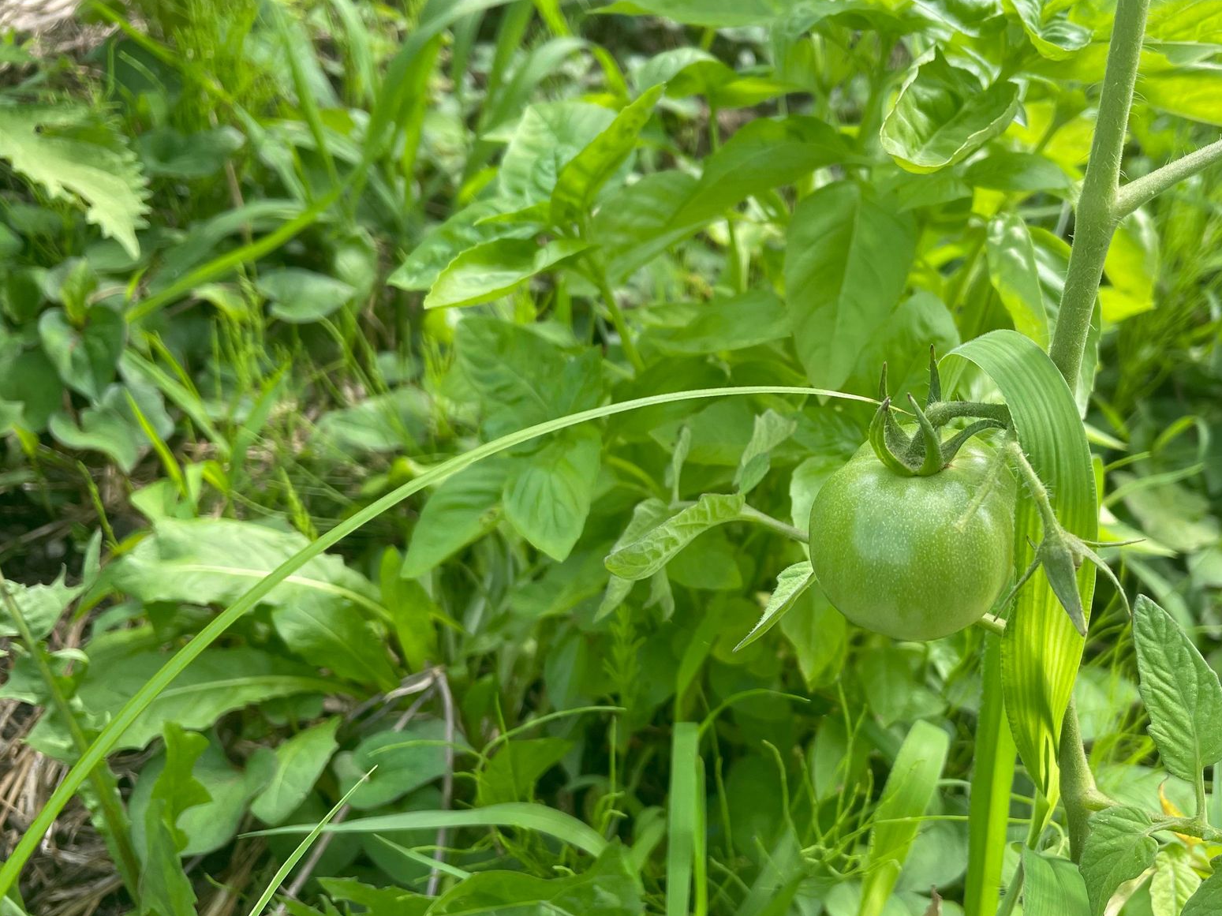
Could you estimate how far the tomato calyx at (928,427) is from the camera? 31.0cm
Would you mind estimating how wide the green tomato at (915,543) is? 4.7cm
Tell me the width of the tomato calyx at (928,427) in the real world. 3.2cm
Measure the width of the long curved grass blade at (1075,510) from the image. 1.8cm
Given the long curved grass blade at (1075,510) and the grass blade at (679,883), return the one closer to the camera. the long curved grass blade
Is the green leaf at (166,866) nearer to the camera than the green tomato at (915,543), or the other way round? the green tomato
